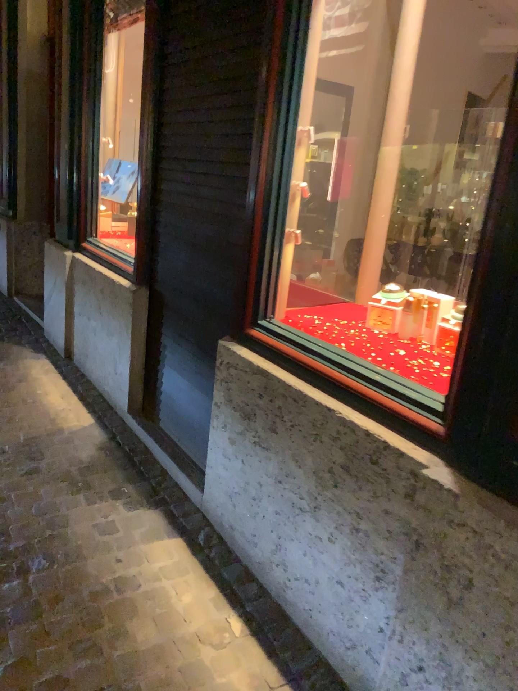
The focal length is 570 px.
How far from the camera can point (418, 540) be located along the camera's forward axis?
1.34m

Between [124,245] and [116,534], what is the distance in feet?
6.39

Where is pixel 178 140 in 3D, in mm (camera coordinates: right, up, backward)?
(-356, 879, -2551)

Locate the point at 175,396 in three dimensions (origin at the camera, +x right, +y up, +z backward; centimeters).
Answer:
(-39, -27, -267)

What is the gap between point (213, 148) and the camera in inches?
90.7

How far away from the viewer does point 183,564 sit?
2049 mm

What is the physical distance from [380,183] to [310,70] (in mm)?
606

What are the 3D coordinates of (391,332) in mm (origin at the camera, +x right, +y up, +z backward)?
(470, 21, -2023)

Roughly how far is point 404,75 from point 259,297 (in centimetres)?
105

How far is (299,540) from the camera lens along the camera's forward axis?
1.80 meters

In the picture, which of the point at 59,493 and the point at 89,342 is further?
the point at 89,342

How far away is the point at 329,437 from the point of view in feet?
5.40

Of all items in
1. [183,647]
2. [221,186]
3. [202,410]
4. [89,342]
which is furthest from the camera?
[89,342]

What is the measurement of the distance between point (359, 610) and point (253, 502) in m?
0.57

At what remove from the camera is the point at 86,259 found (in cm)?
341

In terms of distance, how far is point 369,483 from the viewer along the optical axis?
151cm

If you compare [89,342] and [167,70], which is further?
[89,342]

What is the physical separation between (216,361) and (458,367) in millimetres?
1073

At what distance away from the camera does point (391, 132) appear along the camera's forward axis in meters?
2.29

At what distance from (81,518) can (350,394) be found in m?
1.26

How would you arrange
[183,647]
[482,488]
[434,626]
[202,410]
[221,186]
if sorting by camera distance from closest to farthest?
[482,488] < [434,626] < [183,647] < [221,186] < [202,410]

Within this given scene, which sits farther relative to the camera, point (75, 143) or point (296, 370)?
point (75, 143)

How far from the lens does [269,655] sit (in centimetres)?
170
